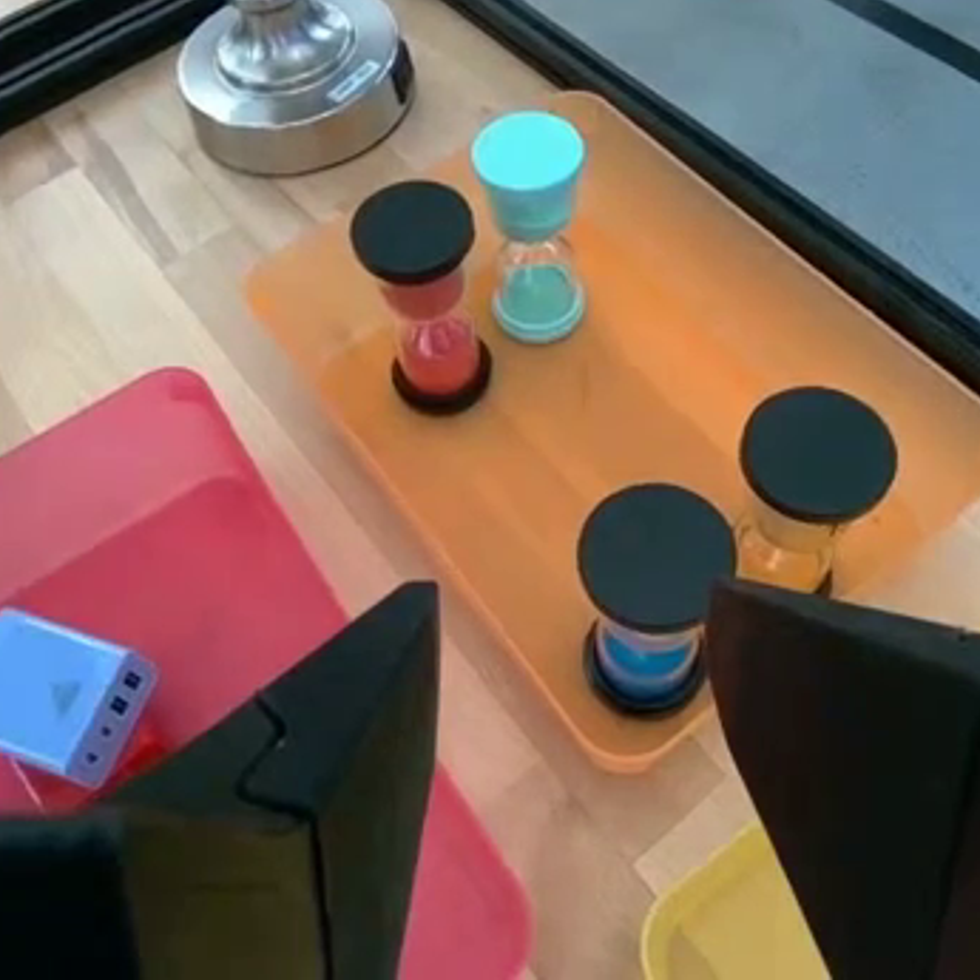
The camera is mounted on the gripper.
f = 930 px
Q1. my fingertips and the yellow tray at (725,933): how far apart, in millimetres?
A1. 250mm

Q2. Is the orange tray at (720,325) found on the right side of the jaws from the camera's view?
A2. Yes

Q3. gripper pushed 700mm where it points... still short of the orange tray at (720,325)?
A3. No

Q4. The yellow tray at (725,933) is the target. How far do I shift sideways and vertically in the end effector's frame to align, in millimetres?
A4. 65mm to the right, then 199mm down

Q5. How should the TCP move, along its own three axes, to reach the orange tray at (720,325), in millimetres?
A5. 92mm to the right, then 34mm down, then 334mm forward

